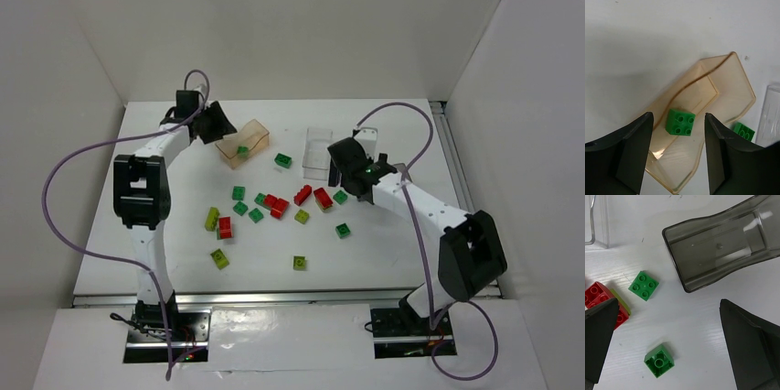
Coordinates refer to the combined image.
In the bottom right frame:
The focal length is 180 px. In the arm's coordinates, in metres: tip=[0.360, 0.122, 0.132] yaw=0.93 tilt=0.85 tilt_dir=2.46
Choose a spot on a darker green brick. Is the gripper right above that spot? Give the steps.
Darker green brick: at (659, 360)
Where the gripper would land: (668, 291)
Offset right in the image ≈ -0.015 m
Offset up in the image ≈ -0.101 m
Image right, in the arm's axes = (cos(yaw), sin(yaw)) = (cos(0.93), sin(0.93)) = (0.598, 0.802)
Image up, in the arm's axes = (-sin(yaw), cos(yaw)) = (-0.802, 0.598)
Move = offset right * image right + offset up * image up = -0.015 * (0.598, 0.802) + (-0.101) * (-0.802, 0.598) = (0.072, -0.072) m
New position = tip + move = (0.360, 0.122) + (0.072, -0.072) = (0.432, 0.050) m
Distance to move = sqrt(0.072^2 + (-0.072)^2) = 0.102 m
Lined up (within 0.02 m)? 0.102 >= 0.02, so no
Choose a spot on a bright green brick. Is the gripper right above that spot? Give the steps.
Bright green brick: at (643, 286)
Where the gripper would land: (668, 291)
Offset right in the image ≈ -0.034 m
Offset up in the image ≈ 0.009 m
Image right, in the arm's axes = (cos(yaw), sin(yaw)) = (cos(0.93), sin(0.93)) = (0.598, 0.802)
Image up, in the arm's axes = (-sin(yaw), cos(yaw)) = (-0.802, 0.598)
Move = offset right * image right + offset up * image up = -0.034 * (0.598, 0.802) + 0.009 * (-0.802, 0.598) = (-0.028, -0.022) m
New position = tip + move = (0.360, 0.122) + (-0.028, -0.022) = (0.332, 0.100) m
Distance to move = sqrt((-0.028)^2 + (-0.022)^2) = 0.036 m
Lined up (within 0.02 m)? 0.036 >= 0.02, so no
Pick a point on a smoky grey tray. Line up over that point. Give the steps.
Smoky grey tray: at (729, 241)
Where the gripper would land: (668, 291)
Offset right in the image ≈ 0.093 m
Offset up in the image ≈ 0.077 m
Image right, in the arm's axes = (cos(yaw), sin(yaw)) = (cos(0.93), sin(0.93)) = (0.598, 0.802)
Image up, in the arm's axes = (-sin(yaw), cos(yaw)) = (-0.802, 0.598)
Move = offset right * image right + offset up * image up = 0.093 * (0.598, 0.802) + 0.077 * (-0.802, 0.598) = (-0.006, 0.121) m
New position = tip + move = (0.360, 0.122) + (-0.006, 0.121) = (0.354, 0.243) m
Distance to move = sqrt((-0.006)^2 + 0.121^2) = 0.121 m
Lined up to begin with (within 0.02 m)? 0.121 >= 0.02, so no
